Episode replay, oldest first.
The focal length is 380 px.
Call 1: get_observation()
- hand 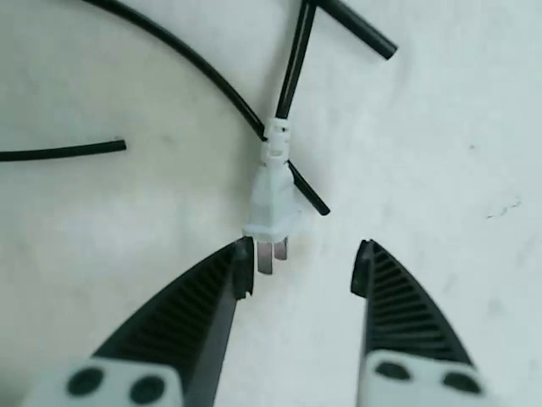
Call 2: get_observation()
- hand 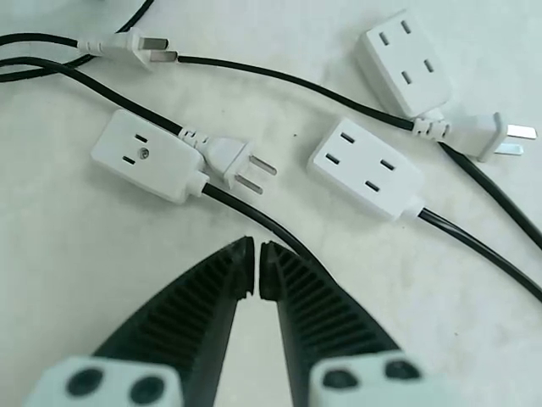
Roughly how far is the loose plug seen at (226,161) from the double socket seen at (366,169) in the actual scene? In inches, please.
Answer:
Approx. 2.7 inches.
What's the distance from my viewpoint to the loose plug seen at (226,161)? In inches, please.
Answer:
Approx. 7.6 inches.
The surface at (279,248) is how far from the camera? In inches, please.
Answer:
Approx. 5.2 inches.
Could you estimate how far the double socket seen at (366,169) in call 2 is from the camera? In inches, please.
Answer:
Approx. 7.0 inches.
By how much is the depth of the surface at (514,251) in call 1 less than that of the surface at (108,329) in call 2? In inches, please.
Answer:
1.0 inches.
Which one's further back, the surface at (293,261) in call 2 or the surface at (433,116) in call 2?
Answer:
The surface at (433,116) in call 2.
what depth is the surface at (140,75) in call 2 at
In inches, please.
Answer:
Approx. 8.3 inches.
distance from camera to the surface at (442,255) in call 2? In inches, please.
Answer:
Approx. 7.3 inches.
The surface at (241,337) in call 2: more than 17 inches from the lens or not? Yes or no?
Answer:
No.
